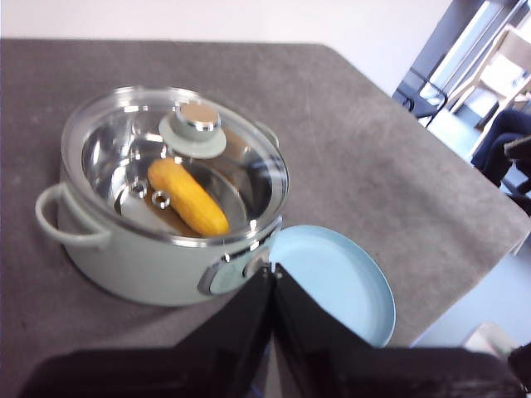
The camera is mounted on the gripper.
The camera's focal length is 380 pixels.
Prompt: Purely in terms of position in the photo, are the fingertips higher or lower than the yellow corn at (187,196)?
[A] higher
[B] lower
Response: B

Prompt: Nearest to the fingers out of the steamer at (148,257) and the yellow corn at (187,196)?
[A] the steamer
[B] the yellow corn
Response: A

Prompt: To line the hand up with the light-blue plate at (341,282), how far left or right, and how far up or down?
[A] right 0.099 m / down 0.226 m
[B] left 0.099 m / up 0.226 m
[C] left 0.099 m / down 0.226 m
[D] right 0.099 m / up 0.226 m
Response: A

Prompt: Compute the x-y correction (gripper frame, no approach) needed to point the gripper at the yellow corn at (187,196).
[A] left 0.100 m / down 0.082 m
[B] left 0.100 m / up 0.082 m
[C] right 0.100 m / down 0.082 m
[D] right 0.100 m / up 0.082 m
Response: A

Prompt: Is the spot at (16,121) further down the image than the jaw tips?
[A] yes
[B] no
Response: B

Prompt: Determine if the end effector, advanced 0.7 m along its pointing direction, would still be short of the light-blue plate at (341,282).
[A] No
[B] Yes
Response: A

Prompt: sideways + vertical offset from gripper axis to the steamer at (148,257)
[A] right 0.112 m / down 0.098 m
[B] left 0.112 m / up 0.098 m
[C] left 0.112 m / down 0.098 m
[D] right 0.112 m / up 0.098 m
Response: C

